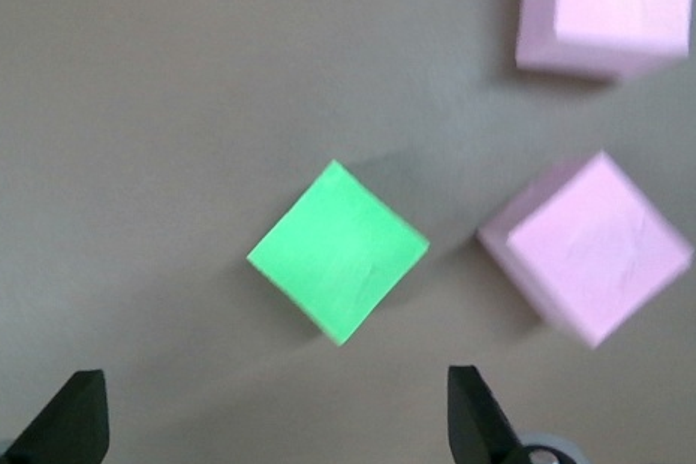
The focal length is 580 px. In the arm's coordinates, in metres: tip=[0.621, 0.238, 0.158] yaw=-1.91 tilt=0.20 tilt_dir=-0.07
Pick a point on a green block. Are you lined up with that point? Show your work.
Green block: pixel (340, 247)
Where the gripper would land: (303, 315)
Offset right in the image ≈ 0.017 m
Offset up in the image ≈ 0.030 m
Image right, in the arm's axes = (cos(yaw), sin(yaw)) = (cos(-1.91), sin(-1.91)) = (-0.333, -0.943)
Image up, in the arm's axes = (-sin(yaw), cos(yaw)) = (0.943, -0.333)
Move = offset right * image right + offset up * image up = 0.017 * (-0.333, -0.943) + 0.030 * (0.943, -0.333) = (0.023, -0.026) m
New position = tip + move = (0.621, 0.238) + (0.023, -0.026) = (0.644, 0.212) m
Distance to move = sqrt(0.023^2 + (-0.026)^2) = 0.035 m
Lined up (within 0.02 m)? 0.035 >= 0.02, so no
